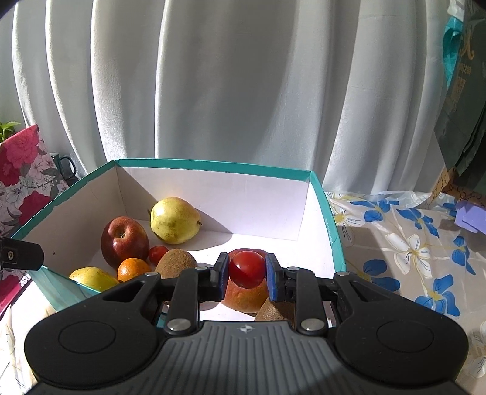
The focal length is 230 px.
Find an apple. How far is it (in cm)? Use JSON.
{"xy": [124, 238], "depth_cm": 23.8}
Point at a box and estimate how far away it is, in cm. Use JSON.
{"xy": [275, 210], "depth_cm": 29.6}
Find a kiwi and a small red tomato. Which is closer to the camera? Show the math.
Kiwi: pixel (272, 310), depth ≈ 17.2 cm
Small red tomato: pixel (247, 268), depth ≈ 12.9 cm
Comparison: 12.9 < 17.2
Closer: small red tomato
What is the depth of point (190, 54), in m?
0.31
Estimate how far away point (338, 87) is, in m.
0.35
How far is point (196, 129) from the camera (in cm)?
39.4
